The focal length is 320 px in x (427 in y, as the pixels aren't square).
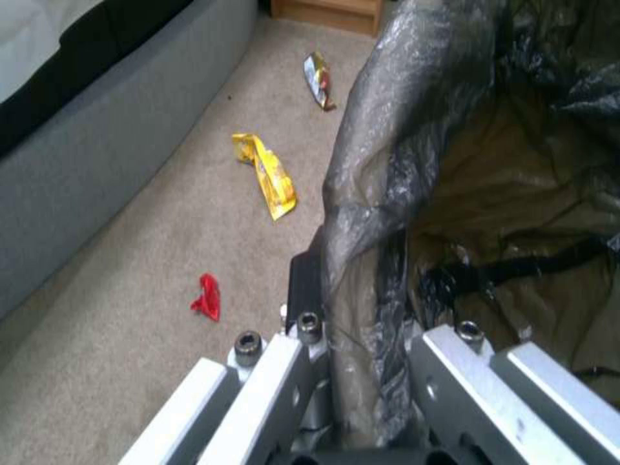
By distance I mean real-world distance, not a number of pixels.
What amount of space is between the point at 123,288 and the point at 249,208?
0.851 feet

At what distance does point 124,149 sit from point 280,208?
314 mm

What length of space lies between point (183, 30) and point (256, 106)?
0.235 meters

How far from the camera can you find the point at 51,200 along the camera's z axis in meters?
0.504

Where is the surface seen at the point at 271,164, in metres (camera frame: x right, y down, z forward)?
(-0.080, -0.115, 0.675)

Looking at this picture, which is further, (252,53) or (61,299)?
(252,53)

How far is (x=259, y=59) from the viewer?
1.005 metres

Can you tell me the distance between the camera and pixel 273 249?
62.0 centimetres

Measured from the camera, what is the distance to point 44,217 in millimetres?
504

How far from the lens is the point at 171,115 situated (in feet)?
2.331

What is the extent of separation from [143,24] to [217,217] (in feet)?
1.005

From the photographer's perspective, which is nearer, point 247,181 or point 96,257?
point 96,257

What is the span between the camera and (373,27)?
1.138 meters

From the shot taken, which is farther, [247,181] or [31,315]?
[247,181]

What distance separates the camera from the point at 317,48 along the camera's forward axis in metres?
1.073

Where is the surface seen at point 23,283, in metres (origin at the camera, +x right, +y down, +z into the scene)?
(-0.464, 0.057, 0.508)

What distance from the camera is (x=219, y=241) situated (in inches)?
24.48

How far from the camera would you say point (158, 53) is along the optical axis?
24.86 inches

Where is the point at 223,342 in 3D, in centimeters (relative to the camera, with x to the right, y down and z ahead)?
(-14.0, 13.2, 51.9)

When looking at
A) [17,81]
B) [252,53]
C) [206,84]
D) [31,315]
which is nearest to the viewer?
[17,81]

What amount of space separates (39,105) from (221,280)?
331mm

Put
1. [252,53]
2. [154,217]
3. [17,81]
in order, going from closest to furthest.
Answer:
1. [17,81]
2. [154,217]
3. [252,53]

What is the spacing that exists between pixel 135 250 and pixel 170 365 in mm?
199
